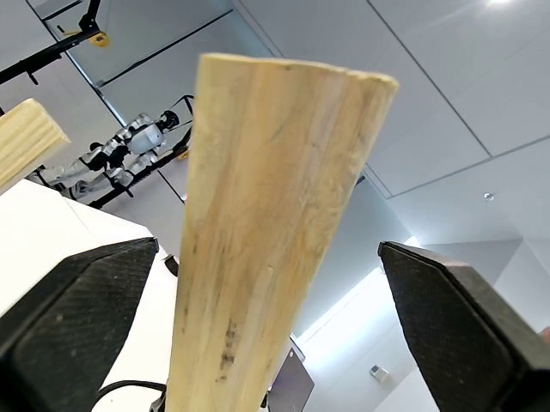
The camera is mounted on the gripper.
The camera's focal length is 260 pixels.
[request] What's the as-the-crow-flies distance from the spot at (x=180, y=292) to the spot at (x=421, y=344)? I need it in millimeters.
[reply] Taking depth into account, the spot at (x=180, y=292) and the spot at (x=421, y=344) are 78 mm apart.
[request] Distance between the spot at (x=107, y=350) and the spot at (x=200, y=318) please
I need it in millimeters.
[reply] The spot at (x=107, y=350) and the spot at (x=200, y=318) are 28 mm apart.
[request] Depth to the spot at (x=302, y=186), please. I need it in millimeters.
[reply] Relative to the camera, the spot at (x=302, y=186) sits at a depth of 75 mm.
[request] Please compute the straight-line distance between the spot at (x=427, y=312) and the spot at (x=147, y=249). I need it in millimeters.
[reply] The spot at (x=427, y=312) and the spot at (x=147, y=249) are 93 mm apart.
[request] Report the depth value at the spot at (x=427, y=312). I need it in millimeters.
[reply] The depth of the spot at (x=427, y=312) is 71 mm.
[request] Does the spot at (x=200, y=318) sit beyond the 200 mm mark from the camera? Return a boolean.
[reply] False
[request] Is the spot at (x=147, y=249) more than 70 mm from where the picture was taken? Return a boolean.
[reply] True
